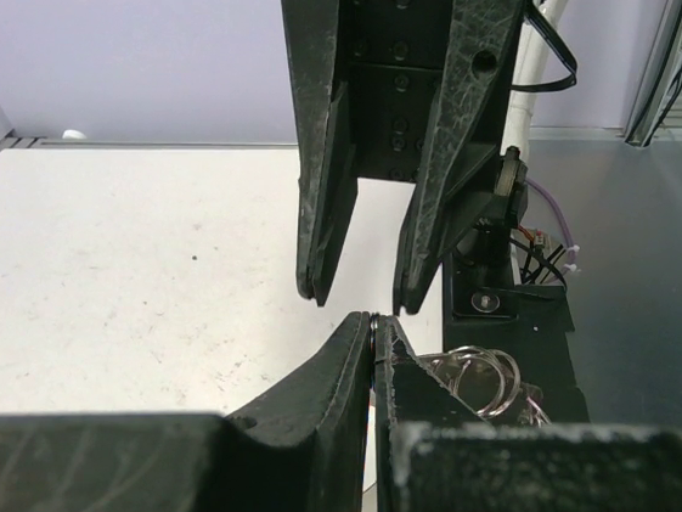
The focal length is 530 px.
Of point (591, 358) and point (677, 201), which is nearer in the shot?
point (591, 358)

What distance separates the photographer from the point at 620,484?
2.9cm

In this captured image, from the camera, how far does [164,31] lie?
802mm

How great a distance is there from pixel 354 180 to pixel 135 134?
2.751 ft

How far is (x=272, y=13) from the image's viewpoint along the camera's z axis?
2.488 ft

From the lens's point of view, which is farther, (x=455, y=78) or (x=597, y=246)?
(x=597, y=246)

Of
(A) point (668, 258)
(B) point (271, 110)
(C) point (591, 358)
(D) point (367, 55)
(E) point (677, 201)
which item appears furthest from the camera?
(B) point (271, 110)

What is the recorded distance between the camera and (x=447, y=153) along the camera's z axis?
0.16 m

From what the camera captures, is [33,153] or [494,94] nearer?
[494,94]

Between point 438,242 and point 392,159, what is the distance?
6.0cm

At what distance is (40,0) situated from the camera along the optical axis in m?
0.80

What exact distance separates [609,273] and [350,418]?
22.80 inches

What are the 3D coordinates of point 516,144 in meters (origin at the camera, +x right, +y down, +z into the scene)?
(0.168, -0.107, 0.491)

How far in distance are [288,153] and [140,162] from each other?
227 millimetres

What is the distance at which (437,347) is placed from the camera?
53.2cm

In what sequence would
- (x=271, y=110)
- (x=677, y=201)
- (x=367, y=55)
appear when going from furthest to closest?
1. (x=271, y=110)
2. (x=677, y=201)
3. (x=367, y=55)

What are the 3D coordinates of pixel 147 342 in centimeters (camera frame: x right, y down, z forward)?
(-20.4, 9.2, 58.0)

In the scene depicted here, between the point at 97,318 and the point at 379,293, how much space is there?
31.6 centimetres

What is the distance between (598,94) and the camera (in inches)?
29.71

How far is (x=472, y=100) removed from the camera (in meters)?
0.16

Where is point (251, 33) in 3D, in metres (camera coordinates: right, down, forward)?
(-0.128, -0.323, 0.782)

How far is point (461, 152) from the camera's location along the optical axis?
0.536 feet

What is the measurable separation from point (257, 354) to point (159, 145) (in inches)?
18.24
